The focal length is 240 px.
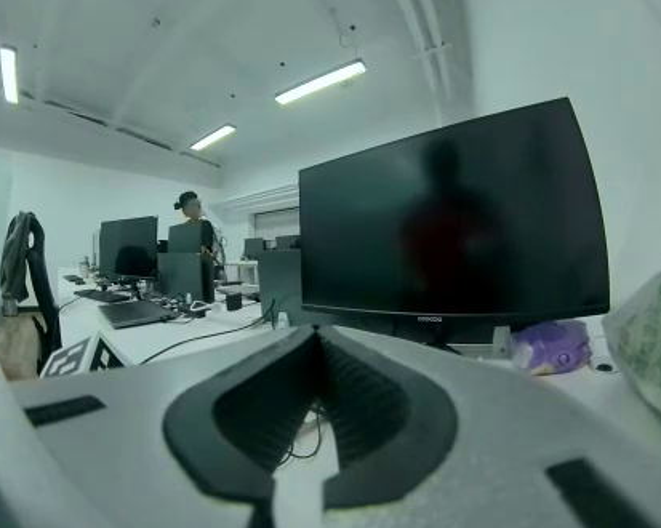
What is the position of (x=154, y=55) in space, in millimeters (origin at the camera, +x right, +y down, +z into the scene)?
(-2190, -2445, 1803)

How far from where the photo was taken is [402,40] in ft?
6.947

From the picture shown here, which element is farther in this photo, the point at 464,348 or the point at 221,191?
the point at 221,191

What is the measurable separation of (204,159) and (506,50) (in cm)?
595.3

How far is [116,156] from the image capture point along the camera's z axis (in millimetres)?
3277

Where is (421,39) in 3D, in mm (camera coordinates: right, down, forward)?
(903, -2019, 1559)

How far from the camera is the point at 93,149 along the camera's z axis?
9.480ft

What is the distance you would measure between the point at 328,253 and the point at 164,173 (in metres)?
5.338

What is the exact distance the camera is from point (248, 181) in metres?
4.836

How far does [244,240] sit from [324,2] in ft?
15.755

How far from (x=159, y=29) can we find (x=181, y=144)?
9.901 feet

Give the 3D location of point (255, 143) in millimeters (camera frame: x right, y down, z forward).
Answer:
(-1656, -2600, 4659)

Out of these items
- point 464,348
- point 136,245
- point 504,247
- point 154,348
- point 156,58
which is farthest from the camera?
point 156,58

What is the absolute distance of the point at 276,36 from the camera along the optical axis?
1.975m

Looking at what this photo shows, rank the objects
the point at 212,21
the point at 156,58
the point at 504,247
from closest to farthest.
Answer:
the point at 504,247, the point at 212,21, the point at 156,58

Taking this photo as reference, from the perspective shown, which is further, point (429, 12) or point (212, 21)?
point (212, 21)

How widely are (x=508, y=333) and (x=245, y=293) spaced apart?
1220 millimetres

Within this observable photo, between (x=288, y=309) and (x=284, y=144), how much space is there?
4.356m

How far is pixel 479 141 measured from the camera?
0.369 m

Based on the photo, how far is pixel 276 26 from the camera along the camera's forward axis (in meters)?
1.833

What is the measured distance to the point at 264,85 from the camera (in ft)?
9.455

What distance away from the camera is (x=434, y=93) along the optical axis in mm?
2416

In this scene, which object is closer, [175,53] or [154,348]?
[154,348]
